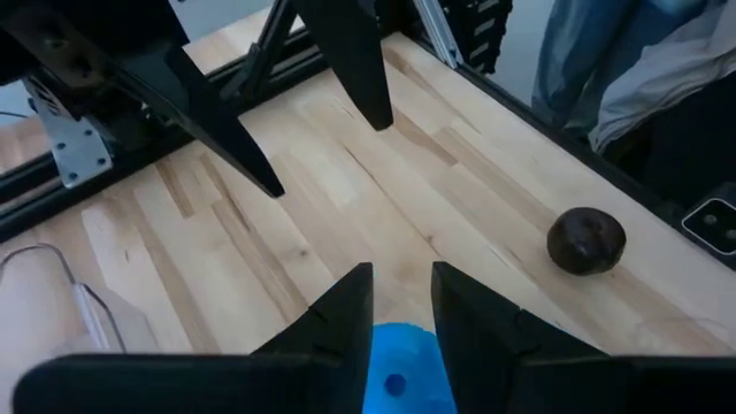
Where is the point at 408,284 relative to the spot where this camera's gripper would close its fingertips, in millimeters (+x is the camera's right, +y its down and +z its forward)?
(23, 46, 219)

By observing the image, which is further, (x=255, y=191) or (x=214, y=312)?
(x=255, y=191)

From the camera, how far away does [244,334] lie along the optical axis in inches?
12.42

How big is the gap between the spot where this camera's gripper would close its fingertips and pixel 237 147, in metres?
0.064

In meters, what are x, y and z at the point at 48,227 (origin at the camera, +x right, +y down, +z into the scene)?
(-0.337, 0.018, 0.385)

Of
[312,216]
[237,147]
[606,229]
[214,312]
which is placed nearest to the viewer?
[237,147]

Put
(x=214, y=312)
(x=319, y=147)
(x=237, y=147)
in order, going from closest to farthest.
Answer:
(x=237, y=147), (x=214, y=312), (x=319, y=147)

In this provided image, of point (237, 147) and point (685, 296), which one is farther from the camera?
point (685, 296)

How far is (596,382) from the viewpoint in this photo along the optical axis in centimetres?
4.2

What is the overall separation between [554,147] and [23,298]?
0.544m

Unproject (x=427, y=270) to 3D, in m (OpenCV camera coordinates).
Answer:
(0.050, 0.054, 0.334)

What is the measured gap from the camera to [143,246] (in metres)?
0.366

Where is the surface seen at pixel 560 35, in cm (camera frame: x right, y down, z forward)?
(49.6, -45.9, 96.7)

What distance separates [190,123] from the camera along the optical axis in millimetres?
109

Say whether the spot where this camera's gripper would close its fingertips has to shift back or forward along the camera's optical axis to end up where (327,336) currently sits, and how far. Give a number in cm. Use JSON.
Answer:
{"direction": "back", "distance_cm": 4.6}

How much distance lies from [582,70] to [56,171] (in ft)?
3.704

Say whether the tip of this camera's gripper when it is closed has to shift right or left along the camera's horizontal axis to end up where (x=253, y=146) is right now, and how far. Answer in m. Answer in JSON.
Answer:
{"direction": "left", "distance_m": 0.047}

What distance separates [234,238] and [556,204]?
0.315 meters

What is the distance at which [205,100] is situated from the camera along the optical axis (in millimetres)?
108

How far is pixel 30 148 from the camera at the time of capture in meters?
0.433

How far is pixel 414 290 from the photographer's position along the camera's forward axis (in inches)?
12.83

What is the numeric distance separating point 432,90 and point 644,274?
0.291 m

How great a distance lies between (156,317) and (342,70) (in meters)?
0.297

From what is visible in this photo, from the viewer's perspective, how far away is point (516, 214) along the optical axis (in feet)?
1.171

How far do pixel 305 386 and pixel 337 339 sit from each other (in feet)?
0.090

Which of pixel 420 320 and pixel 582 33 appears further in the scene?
pixel 582 33

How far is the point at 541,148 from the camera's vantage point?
39.6cm
